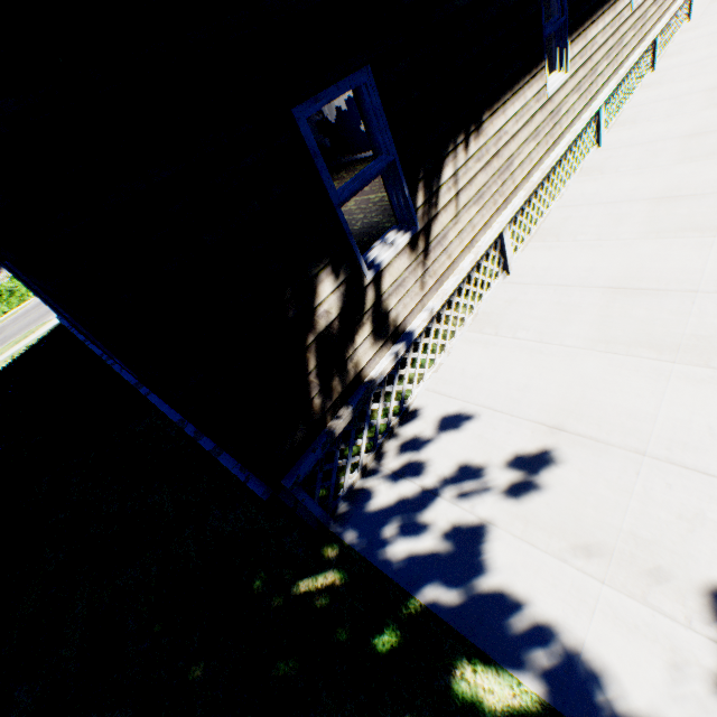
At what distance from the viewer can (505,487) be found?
3.63 meters

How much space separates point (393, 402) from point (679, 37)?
16447mm

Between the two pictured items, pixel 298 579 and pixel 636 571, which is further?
pixel 298 579

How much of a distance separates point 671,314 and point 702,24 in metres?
14.7

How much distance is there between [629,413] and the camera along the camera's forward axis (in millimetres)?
3674

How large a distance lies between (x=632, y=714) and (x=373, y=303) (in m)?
3.65

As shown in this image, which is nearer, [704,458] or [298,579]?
[704,458]

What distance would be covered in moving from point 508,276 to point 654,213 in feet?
8.00

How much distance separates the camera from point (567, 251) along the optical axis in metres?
5.98

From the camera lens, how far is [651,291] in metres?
4.68

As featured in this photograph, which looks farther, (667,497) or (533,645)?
(667,497)

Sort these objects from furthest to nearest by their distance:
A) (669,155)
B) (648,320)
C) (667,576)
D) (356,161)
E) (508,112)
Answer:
(356,161)
(669,155)
(508,112)
(648,320)
(667,576)

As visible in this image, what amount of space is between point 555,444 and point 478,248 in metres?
2.80

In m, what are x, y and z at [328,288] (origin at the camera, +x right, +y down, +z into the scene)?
(-0.28, -0.66, 3.39)

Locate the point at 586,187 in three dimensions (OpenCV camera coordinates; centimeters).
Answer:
(459, -344, 721)

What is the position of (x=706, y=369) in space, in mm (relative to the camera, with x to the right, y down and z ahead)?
(3580, 110, 3689)

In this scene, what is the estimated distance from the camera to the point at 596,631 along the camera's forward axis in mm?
2639

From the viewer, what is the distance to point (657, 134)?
300 inches

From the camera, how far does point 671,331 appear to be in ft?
13.6

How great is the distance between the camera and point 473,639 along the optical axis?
2.88 m

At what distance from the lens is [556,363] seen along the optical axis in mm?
4469

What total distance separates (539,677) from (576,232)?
6.33 meters

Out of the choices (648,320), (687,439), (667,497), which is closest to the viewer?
(667,497)
